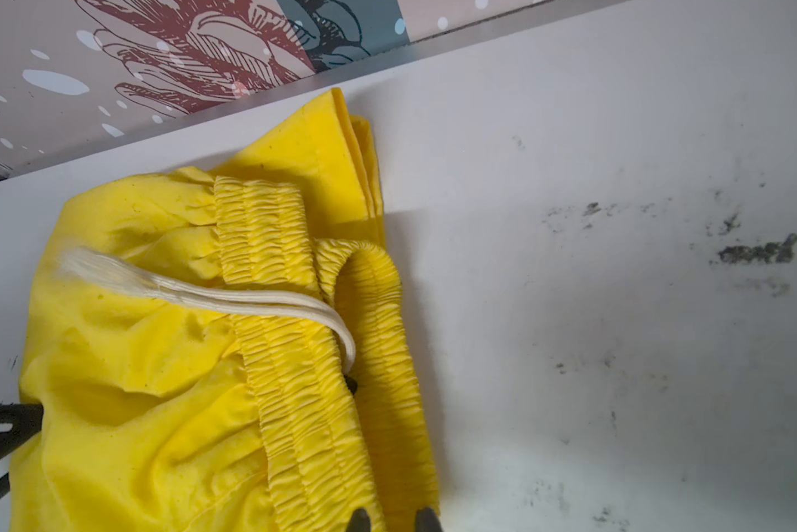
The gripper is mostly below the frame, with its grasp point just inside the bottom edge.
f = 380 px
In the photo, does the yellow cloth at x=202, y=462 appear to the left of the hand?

yep

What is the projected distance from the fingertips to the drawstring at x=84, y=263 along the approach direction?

Along the gripper's pointing direction, the drawstring at x=84, y=263 lies ahead of the fingertips by 14.0cm.

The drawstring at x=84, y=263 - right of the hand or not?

nope

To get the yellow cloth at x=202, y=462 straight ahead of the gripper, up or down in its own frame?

In gripper coordinates, pointing straight at the yellow cloth at x=202, y=462 requires the gripper to move down.

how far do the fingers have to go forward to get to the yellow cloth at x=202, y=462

Only counting the approach direction, the yellow cloth at x=202, y=462 is forward of the fingertip plane by 6.7cm.

